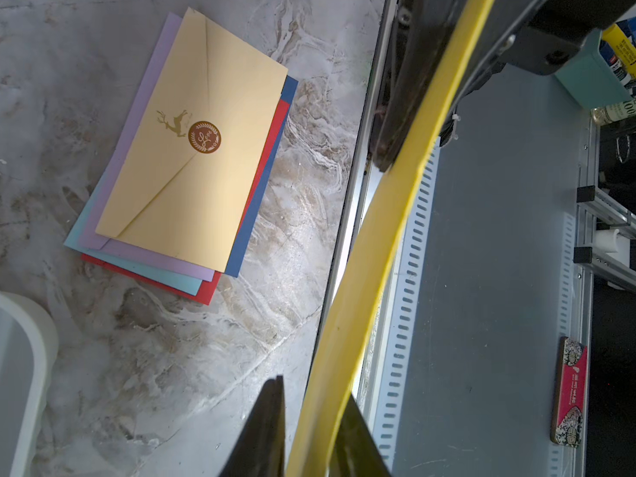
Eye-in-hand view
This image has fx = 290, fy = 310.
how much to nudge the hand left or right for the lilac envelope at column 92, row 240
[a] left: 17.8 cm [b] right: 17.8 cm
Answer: a
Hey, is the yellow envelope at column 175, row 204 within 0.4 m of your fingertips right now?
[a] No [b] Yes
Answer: b
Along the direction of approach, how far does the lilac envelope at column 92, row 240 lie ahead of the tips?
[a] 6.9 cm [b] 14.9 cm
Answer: b
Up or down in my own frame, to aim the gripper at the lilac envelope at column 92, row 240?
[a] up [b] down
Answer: b
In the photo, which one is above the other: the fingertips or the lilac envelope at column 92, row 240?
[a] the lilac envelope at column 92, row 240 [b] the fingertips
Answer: a
